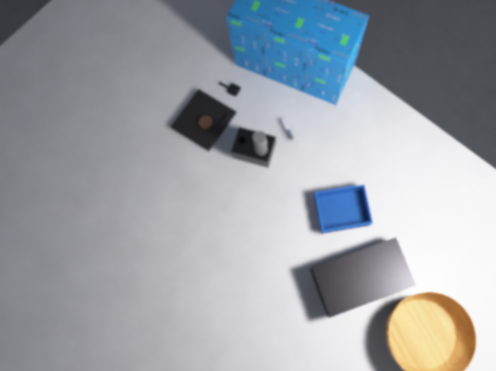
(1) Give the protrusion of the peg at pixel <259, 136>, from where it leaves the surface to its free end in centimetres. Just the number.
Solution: 6.5
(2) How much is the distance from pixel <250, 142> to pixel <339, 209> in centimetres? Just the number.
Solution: 20.8
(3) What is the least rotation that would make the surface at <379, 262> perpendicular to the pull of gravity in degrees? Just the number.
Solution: 0
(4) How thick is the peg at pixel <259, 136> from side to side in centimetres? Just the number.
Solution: 2.3
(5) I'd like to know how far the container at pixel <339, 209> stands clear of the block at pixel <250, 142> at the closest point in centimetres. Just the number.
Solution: 10.1
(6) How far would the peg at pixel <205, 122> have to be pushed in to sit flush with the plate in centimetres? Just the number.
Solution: 0.8
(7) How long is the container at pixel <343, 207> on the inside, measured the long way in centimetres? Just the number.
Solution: 8.7
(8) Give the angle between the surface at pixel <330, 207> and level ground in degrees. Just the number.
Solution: 0
